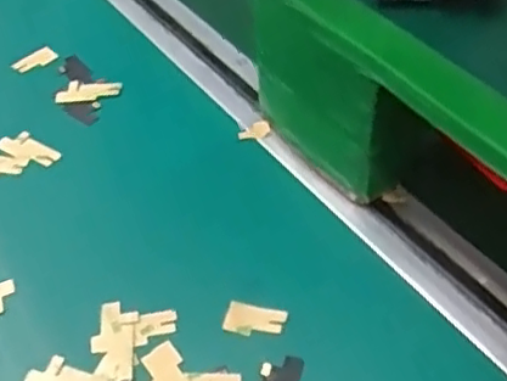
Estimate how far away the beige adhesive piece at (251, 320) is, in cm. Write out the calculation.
Opposite edges: (224, 315), (283, 327)
Actual size ~ 2.8 cm
Apparent size = sqrt((283 - 224)**2 + (327 - 315)**2) = 60 px
Focal length ~ 750 px
Distance from the camera = focal length * actual size / apparent size = 750 * 2.8 / 60 = 35.0 cm
